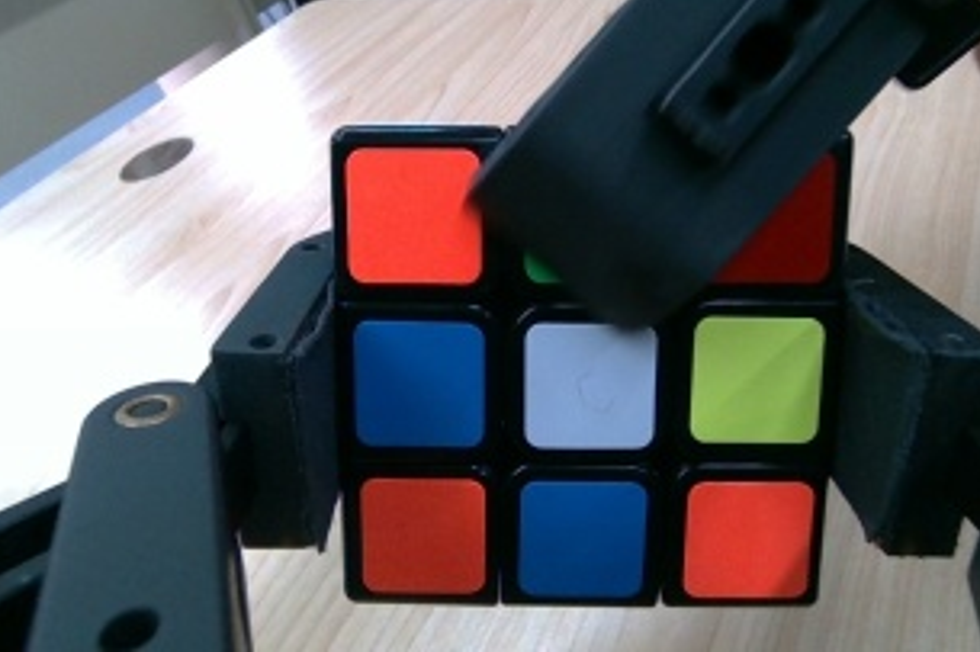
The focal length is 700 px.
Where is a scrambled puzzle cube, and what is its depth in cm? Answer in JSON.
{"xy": [586, 457], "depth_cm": 8.3}
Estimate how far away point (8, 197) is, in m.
1.426
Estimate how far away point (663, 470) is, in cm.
8.4
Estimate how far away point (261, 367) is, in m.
0.070
